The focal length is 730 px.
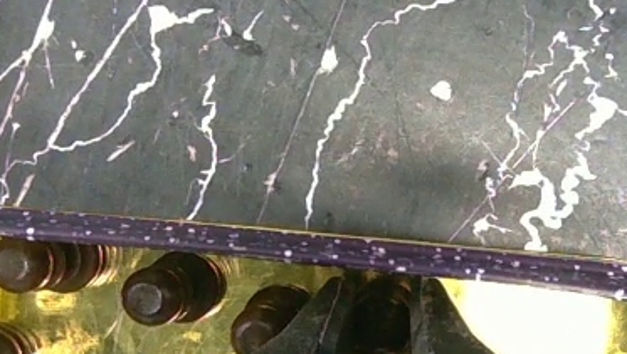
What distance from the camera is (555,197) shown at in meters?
0.161

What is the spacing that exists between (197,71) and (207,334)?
0.060m

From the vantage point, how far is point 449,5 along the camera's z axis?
0.547 feet

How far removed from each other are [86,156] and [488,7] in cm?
9.8

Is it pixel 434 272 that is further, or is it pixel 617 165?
pixel 617 165

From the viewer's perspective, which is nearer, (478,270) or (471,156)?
(478,270)

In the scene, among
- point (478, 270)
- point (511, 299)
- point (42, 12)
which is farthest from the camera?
point (42, 12)

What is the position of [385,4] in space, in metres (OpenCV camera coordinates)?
(0.017, -0.040, 0.169)

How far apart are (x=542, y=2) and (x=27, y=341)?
0.138 meters

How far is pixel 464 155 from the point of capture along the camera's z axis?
16.5cm

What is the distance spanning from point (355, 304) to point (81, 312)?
0.065m

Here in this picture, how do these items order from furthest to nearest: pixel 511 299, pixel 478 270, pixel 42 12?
pixel 42 12 → pixel 511 299 → pixel 478 270

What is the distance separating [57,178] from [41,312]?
0.100ft

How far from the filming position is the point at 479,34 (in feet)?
0.543

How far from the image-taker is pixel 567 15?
163 mm

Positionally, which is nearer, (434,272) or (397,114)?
(434,272)

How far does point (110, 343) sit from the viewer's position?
0.167 meters

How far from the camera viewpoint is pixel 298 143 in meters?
0.170

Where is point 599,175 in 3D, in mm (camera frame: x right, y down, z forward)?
(66, -1, 160)

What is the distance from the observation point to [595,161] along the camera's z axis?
0.527ft

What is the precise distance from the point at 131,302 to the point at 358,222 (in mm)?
53

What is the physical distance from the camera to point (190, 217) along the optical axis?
0.172 meters

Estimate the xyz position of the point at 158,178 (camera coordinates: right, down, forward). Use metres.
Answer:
(-0.034, 0.001, 0.173)
